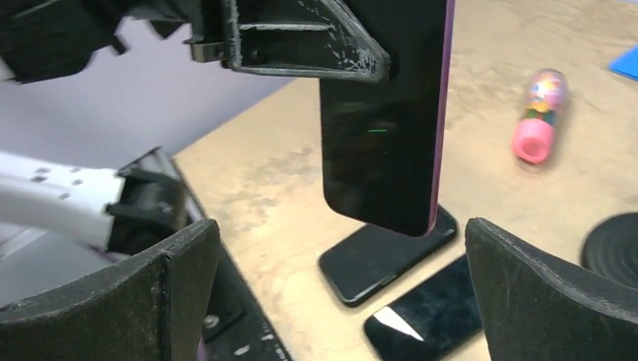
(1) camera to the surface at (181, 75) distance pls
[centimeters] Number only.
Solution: 69.7
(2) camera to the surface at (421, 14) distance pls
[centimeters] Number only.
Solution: 18.0
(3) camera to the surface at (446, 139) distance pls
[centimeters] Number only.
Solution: 55.3
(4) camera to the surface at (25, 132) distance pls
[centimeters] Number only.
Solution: 62.8
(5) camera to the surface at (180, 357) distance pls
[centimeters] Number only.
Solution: 11.6
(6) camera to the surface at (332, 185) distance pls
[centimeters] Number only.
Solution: 25.1
